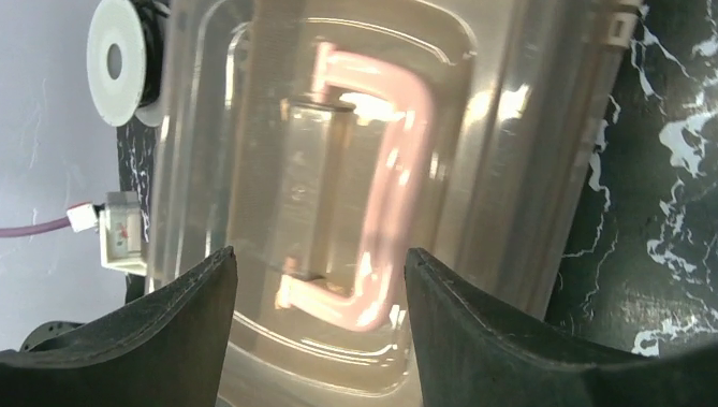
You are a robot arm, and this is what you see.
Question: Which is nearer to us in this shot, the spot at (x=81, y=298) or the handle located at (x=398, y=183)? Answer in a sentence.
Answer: Between the spot at (x=81, y=298) and the handle located at (x=398, y=183), the one closer to the camera is the handle located at (x=398, y=183).

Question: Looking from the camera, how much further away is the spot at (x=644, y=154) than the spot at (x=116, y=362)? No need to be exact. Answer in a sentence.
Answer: Compared with the spot at (x=116, y=362), the spot at (x=644, y=154) is farther from the lens by 11 in.

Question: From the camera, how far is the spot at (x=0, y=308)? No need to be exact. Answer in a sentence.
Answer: The distance from the camera to the spot at (x=0, y=308) comes out to 30 in.

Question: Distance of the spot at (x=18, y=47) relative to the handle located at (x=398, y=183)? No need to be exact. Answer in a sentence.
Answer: The distance separating the handle located at (x=398, y=183) and the spot at (x=18, y=47) is roughly 33 in.

